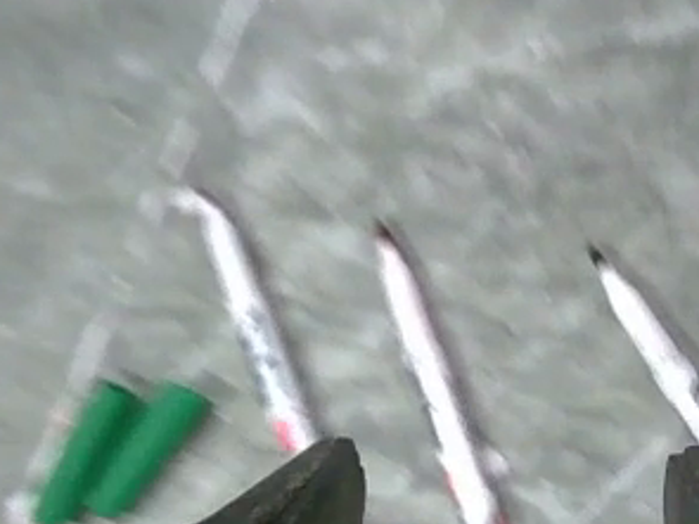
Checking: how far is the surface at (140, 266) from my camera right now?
12.0 in.
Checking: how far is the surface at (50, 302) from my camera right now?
12.3 in.
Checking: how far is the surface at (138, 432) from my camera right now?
11.4 in.
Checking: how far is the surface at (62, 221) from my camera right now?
12.4 in.
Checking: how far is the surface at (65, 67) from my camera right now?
12.6 in.
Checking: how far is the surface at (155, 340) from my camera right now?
11.8 in.
